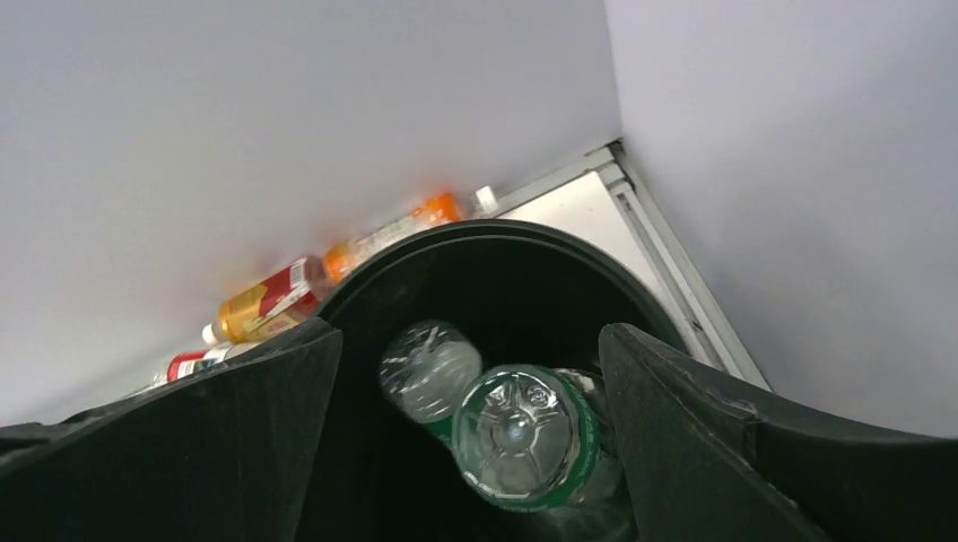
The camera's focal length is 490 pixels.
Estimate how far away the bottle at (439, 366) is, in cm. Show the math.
True size ≈ 6.3 cm
Edges: (404, 414), (463, 335)
Size in pixels = sqrt((463 - 404)^2 + (414 - 335)^2) = 99 px
Depth = focal length * true size / size in pixels = 490 * 6.3 / 99 = 31.2 cm
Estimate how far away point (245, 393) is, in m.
0.09
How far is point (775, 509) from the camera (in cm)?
6.4
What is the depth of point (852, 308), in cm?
30.0
